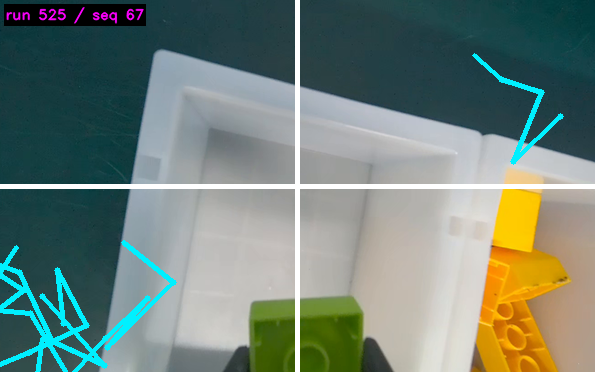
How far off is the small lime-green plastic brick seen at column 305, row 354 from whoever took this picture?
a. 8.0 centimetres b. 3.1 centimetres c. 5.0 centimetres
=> a.
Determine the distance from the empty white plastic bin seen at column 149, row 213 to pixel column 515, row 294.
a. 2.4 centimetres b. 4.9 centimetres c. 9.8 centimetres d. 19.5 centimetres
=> d.
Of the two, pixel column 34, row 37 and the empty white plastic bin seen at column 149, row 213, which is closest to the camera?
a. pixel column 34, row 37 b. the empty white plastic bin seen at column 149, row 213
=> b.
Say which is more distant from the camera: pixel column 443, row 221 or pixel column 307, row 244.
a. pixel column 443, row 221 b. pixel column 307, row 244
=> b.
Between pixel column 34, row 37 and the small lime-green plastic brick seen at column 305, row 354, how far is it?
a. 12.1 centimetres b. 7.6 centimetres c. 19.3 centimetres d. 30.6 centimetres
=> c.
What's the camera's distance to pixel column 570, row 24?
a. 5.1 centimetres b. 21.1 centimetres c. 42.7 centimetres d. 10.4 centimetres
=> b.
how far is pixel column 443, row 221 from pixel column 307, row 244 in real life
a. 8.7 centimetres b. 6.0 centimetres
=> a.
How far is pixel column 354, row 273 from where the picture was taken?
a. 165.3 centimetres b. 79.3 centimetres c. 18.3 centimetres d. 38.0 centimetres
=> c.
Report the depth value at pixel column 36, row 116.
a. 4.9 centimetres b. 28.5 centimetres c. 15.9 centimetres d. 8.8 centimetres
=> c.
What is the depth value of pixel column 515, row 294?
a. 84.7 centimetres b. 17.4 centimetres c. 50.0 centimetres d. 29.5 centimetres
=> b.
